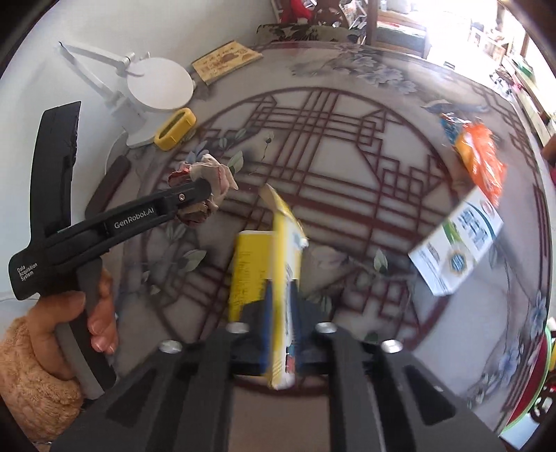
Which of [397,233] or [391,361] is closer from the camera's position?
[391,361]

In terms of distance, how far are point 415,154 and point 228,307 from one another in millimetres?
287

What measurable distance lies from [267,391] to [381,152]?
0.299 metres

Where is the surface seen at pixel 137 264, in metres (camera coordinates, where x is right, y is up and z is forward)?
(-0.209, -0.045, 0.265)

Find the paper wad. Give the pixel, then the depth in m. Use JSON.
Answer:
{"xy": [213, 174], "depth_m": 0.178}

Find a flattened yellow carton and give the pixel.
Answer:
[250,267]

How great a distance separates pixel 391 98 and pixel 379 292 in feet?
0.955

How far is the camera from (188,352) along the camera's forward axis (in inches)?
2.71

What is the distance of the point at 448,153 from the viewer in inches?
7.99

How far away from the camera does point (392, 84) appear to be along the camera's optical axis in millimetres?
262

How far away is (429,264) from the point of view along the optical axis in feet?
0.490

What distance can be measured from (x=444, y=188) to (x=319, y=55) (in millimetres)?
376

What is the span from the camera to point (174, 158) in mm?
317

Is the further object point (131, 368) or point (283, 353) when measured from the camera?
point (131, 368)

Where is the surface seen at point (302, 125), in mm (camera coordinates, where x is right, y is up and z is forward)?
(33, 151, 269)

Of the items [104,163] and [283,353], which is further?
[104,163]

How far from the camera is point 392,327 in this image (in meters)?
0.168

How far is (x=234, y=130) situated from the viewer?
0.299m

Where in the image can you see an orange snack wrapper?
(481, 163)

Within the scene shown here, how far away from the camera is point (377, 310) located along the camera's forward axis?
0.177 metres
